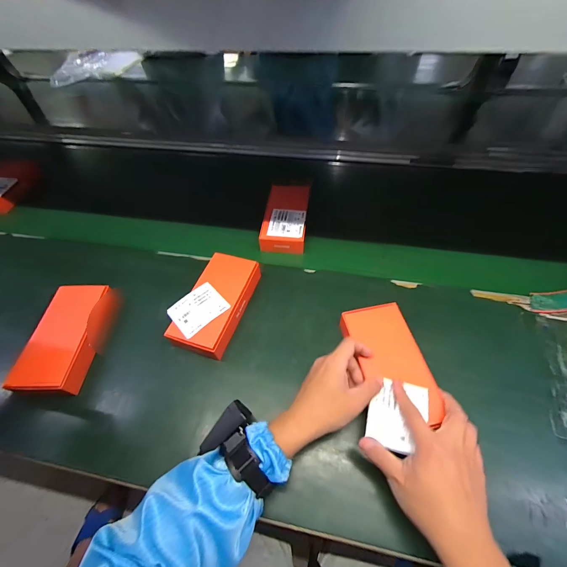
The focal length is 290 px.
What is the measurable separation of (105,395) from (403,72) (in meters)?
2.382

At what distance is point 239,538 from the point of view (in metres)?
0.305

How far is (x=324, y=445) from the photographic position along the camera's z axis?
0.394 metres

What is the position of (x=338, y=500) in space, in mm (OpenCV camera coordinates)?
(68, 270, 356)

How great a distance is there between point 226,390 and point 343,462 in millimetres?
190

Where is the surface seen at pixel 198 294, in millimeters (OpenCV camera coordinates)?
(-145, 19, 488)

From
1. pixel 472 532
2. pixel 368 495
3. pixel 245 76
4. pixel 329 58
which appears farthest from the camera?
pixel 245 76

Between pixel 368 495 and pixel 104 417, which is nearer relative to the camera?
pixel 368 495

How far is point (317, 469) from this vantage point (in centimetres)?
37.6

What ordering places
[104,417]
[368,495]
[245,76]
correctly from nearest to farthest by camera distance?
1. [368,495]
2. [104,417]
3. [245,76]

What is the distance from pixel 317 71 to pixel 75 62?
1.668m

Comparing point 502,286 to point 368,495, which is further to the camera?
point 502,286

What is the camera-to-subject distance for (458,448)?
1.088 feet

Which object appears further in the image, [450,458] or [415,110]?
[415,110]

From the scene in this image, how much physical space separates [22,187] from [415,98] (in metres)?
2.286

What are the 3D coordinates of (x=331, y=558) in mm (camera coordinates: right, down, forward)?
(87, 498, 519)

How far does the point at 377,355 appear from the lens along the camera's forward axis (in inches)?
17.01

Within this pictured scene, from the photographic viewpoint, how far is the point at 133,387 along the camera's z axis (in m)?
0.626

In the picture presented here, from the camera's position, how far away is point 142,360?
633mm

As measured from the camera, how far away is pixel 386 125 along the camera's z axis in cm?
213.2

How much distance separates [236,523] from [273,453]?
7.6 cm

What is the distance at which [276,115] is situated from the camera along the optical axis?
5.671ft

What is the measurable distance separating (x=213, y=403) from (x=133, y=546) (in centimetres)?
16.8
